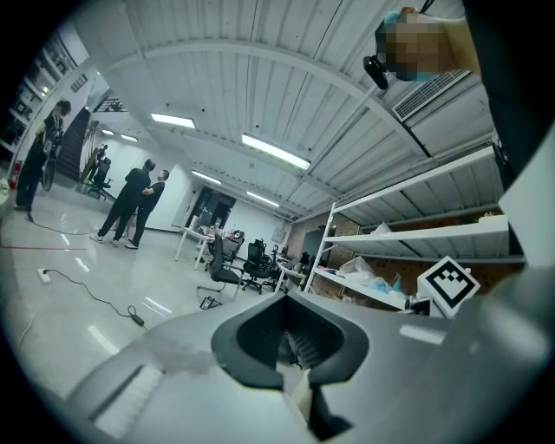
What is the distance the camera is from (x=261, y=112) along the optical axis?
1.636m

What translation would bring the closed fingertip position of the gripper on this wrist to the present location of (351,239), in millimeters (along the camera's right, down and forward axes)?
(684, 90, 1076)

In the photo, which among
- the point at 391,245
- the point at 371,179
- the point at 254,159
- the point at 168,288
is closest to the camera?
the point at 391,245

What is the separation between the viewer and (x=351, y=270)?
45.19 inches

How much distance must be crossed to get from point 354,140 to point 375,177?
0.905m

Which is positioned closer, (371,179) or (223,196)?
(371,179)

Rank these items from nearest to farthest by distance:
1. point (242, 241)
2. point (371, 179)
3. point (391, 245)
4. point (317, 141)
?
point (391, 245)
point (317, 141)
point (371, 179)
point (242, 241)

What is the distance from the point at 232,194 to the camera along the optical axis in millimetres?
4594

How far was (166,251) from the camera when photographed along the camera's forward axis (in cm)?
241.8

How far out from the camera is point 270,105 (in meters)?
1.487

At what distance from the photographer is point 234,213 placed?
14.895 feet

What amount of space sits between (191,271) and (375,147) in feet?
12.422

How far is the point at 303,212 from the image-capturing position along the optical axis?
4.535 metres

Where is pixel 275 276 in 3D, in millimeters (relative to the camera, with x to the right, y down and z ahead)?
(-145, 1351, 3322)

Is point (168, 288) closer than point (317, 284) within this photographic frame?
Yes

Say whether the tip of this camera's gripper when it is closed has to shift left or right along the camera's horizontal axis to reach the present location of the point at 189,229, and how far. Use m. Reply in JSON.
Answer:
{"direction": "left", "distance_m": 1.897}

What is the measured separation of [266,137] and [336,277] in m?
2.449

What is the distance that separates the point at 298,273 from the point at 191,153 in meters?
4.701

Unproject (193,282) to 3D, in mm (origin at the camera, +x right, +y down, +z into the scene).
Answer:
(-1445, 951, 1842)

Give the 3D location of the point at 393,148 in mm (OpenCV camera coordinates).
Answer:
(1604, -1094, 1367)

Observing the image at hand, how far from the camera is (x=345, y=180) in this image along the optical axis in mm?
2509

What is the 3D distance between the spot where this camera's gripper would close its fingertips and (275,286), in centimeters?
356.6

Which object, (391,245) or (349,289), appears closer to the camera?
(391,245)

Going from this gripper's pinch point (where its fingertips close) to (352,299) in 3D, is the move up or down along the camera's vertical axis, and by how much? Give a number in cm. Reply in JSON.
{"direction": "down", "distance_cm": 55.6}

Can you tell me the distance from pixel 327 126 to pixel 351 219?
140.3 centimetres

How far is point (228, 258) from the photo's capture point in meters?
2.613

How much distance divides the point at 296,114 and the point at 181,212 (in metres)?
5.026
